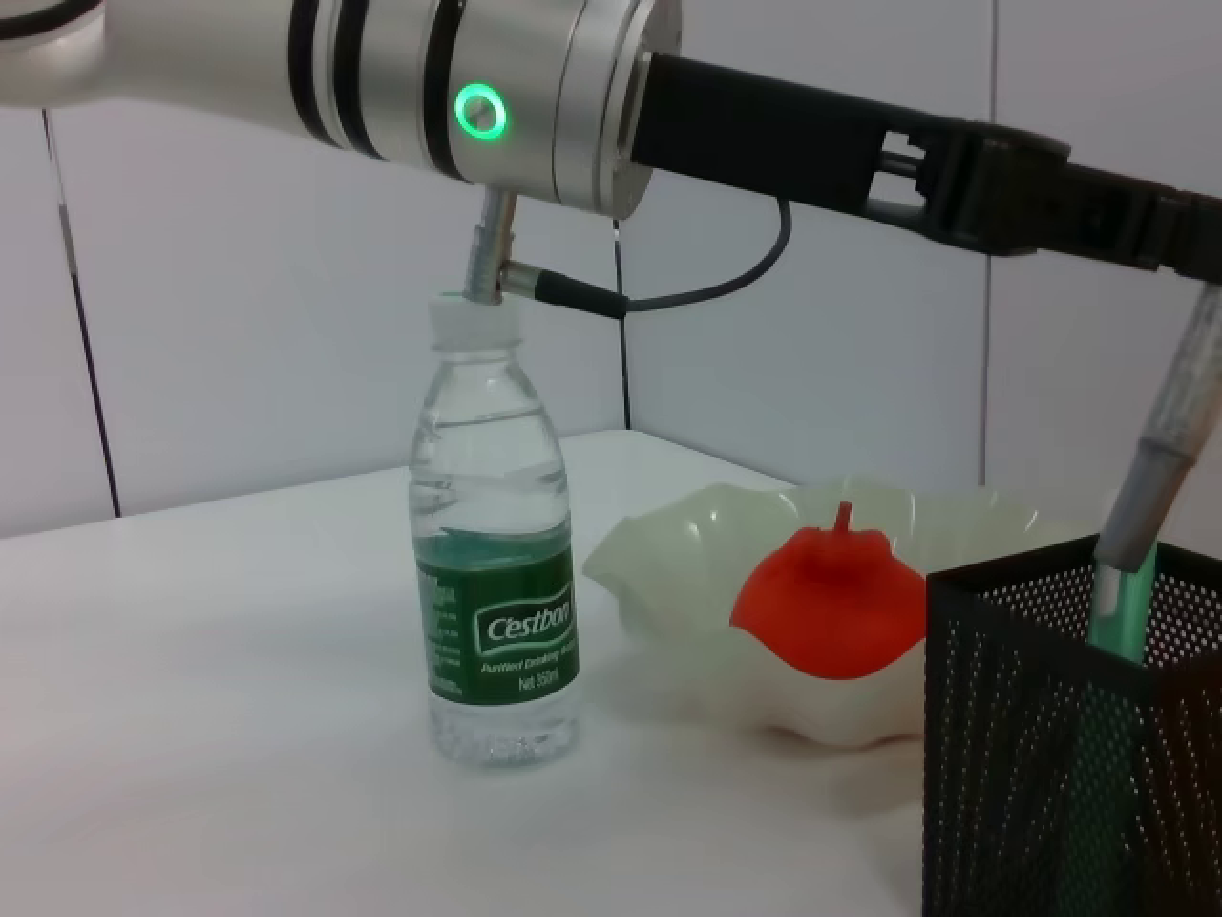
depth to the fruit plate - 53.9 centimeters
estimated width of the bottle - 5.8 centimeters
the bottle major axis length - 17.1 centimeters
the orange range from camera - 44.6 centimeters
